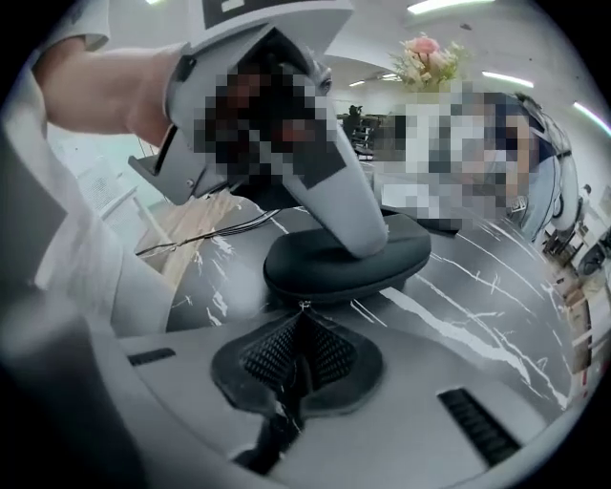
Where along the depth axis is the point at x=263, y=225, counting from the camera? 21.3 cm
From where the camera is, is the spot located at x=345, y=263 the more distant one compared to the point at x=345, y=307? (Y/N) N
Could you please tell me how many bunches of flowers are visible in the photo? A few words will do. One bunch
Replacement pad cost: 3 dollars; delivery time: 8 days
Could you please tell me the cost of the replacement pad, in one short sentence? The replacement pad costs 3 dollars.
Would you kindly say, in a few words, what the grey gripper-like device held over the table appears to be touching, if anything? A dark, rounded case
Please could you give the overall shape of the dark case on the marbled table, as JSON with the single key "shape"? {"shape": "elongated oval"}
